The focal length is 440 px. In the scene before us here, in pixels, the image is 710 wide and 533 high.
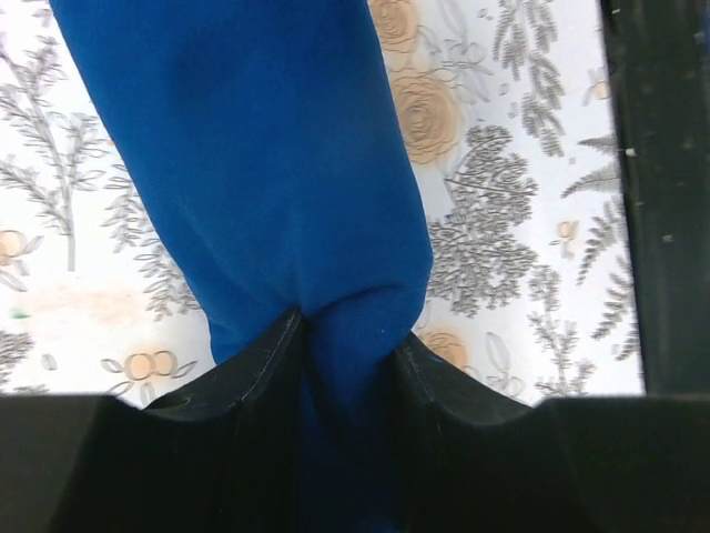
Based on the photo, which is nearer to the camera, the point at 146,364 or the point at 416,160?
the point at 146,364

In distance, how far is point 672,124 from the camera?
229mm

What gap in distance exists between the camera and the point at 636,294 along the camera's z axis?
22.4 cm

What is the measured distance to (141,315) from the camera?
154mm

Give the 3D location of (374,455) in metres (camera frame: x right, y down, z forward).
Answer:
(0.008, 0.050, 0.117)

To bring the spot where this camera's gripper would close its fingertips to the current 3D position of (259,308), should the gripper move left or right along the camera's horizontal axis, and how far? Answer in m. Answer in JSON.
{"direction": "left", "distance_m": 0.025}

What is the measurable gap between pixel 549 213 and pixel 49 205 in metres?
0.205

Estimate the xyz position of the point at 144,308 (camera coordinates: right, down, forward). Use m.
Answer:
(-0.072, 0.013, 0.154)

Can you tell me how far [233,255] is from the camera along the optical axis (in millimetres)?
125

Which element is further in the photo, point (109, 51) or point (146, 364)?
point (146, 364)

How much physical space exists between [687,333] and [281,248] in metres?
0.238

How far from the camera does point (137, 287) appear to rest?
0.502 ft

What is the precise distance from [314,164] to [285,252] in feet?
0.081

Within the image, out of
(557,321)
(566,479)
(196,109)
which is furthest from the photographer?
(557,321)

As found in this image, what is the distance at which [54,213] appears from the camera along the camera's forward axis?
0.476 ft

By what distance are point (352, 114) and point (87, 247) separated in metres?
0.102

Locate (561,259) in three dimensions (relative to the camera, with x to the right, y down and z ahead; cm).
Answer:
(10.3, -0.5, 20.8)

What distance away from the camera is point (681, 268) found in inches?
9.15

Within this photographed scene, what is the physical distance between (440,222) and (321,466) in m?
0.111

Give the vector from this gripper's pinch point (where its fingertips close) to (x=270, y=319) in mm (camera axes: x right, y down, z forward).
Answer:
(-22, -3, -16)

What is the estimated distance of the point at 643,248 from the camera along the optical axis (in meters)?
0.225

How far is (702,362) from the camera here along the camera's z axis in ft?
0.781

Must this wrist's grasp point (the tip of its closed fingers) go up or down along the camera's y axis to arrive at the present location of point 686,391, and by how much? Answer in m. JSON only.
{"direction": "down", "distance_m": 0.048}

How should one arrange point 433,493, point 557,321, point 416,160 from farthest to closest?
1. point 557,321
2. point 416,160
3. point 433,493

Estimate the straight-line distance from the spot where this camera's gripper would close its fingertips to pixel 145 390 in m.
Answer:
0.075

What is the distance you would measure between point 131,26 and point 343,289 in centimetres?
8.8

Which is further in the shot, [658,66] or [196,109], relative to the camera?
[658,66]
